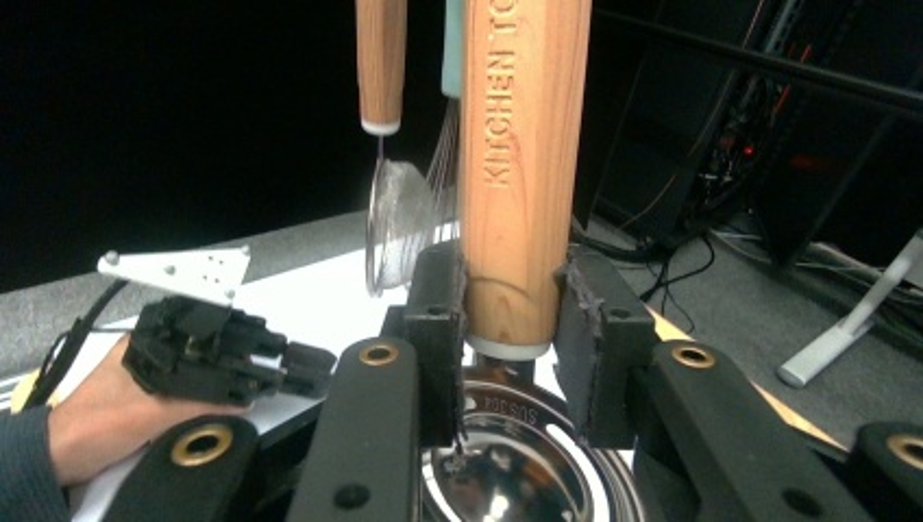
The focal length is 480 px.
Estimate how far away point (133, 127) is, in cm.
109.2
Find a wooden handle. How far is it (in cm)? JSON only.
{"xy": [527, 35], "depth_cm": 8.3}
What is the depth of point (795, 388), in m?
1.297
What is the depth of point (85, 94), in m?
1.008
